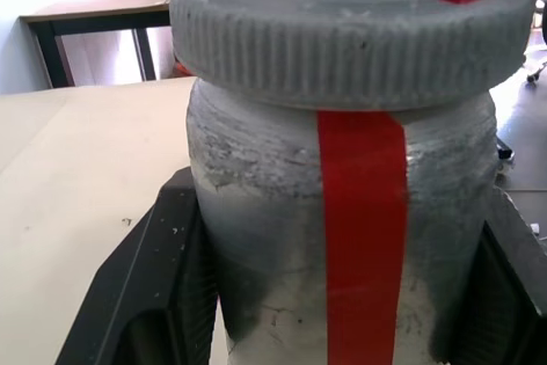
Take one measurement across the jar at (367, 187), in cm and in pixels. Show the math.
Real size ~ 4.1 cm
Edges: (196, 187), (489, 187)
Size in pixels = 489 - 196 = 293 px
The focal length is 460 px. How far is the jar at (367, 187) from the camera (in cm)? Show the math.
Depth = focal length * real size / size in pixels = 460 * 4.1 / 293 = 6.4 cm
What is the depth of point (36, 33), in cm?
111.5
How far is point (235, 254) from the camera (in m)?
0.066
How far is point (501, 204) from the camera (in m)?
0.071
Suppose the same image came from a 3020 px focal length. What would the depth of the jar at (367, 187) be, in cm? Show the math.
Depth = focal length * real size / size in pixels = 3020 * 4.1 / 293 = 42.3 cm
